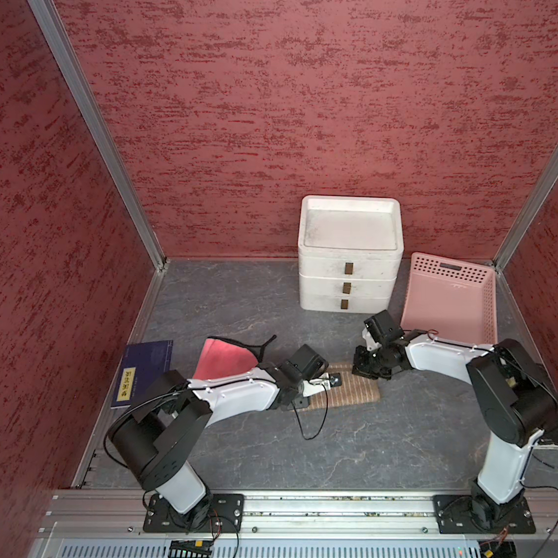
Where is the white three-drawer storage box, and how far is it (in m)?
(351, 249), 0.916 m
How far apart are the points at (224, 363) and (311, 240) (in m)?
0.408
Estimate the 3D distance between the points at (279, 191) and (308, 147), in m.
0.164
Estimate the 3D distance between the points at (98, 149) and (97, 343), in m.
0.505
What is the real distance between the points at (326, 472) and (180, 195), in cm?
86.4
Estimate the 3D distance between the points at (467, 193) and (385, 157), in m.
0.285
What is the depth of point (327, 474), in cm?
80.7
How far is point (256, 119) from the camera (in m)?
0.888
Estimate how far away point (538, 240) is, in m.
1.075
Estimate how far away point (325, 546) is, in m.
0.722
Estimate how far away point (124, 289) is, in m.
1.062
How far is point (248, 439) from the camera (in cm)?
85.5
